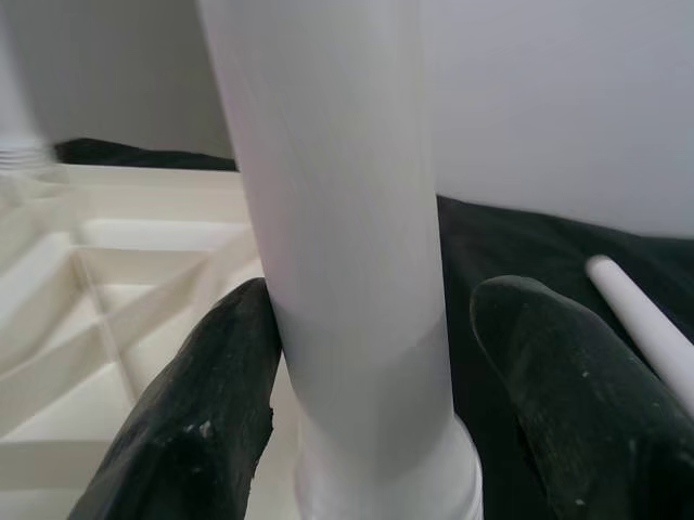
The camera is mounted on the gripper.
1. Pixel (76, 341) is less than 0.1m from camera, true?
no
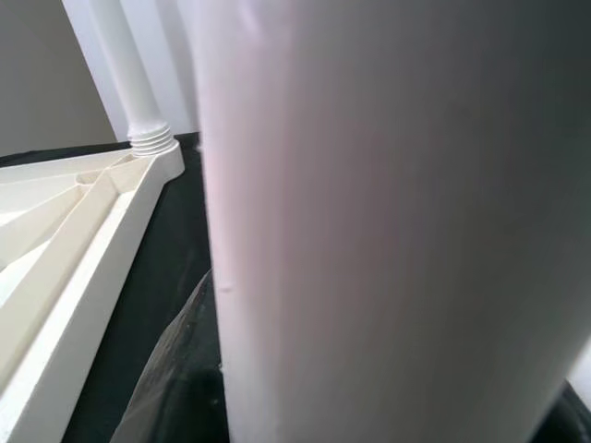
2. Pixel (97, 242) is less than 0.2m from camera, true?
no
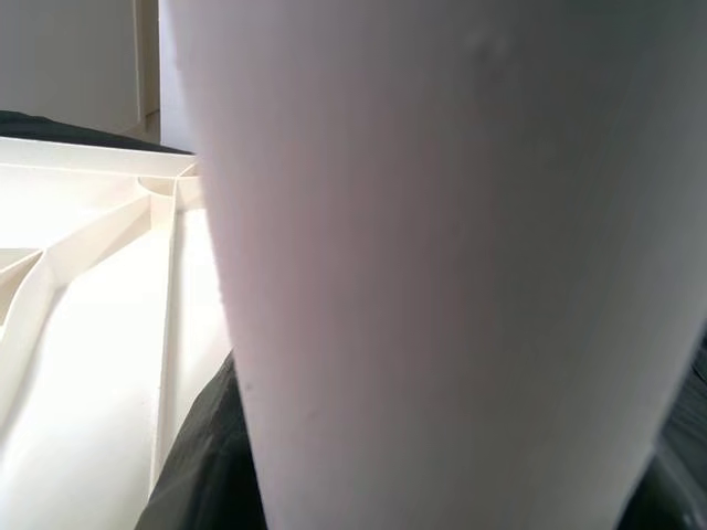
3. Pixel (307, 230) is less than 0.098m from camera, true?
yes
